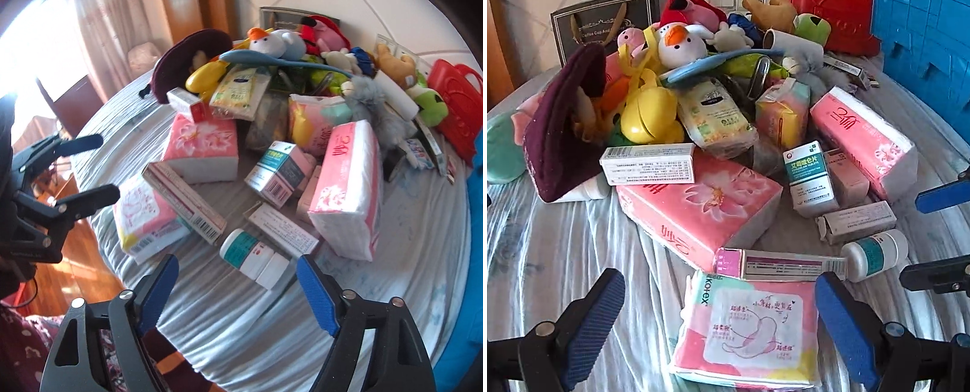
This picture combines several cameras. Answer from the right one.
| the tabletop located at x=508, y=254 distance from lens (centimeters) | 21.7 |
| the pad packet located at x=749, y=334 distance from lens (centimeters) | 14.4 |
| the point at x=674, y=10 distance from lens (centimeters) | 34.0 |
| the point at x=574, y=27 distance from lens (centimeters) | 52.1 |
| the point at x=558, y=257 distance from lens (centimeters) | 22.2 |
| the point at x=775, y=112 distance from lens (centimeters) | 26.5 |
